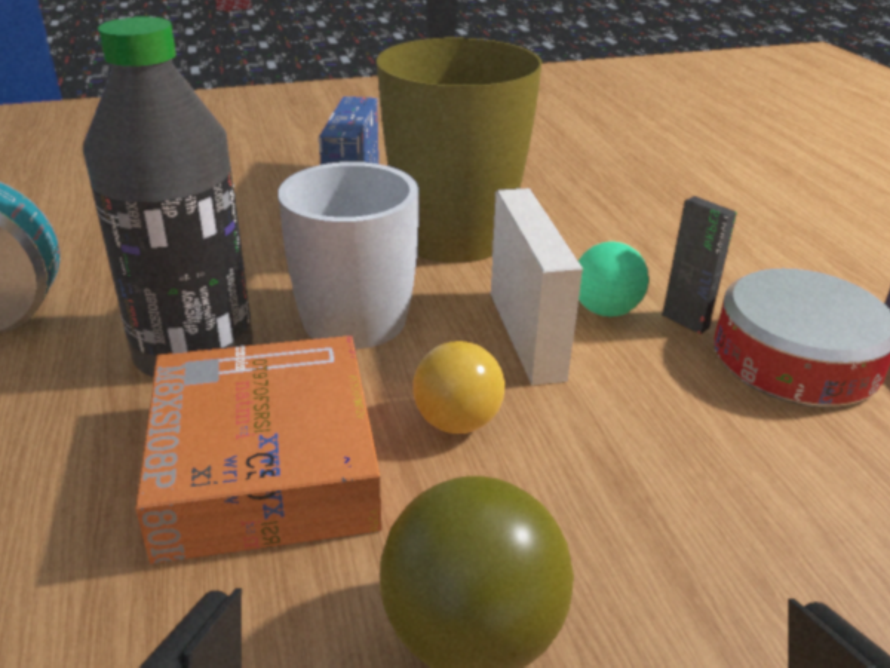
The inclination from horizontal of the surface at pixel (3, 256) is 90°.
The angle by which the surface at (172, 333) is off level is 90°.
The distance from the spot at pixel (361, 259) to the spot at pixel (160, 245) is 9.5 cm.
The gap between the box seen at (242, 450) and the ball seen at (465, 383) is 2.4 cm.
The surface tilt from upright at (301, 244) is 1°.
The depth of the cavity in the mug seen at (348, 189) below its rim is 7.7 cm.
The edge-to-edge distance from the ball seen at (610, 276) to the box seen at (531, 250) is 2.2 cm.
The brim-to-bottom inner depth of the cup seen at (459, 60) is 11.3 cm.
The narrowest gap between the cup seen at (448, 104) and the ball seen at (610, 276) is 6.3 cm.
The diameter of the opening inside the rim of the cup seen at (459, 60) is 9.6 cm.
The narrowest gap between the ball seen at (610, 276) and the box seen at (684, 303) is 1.0 cm.
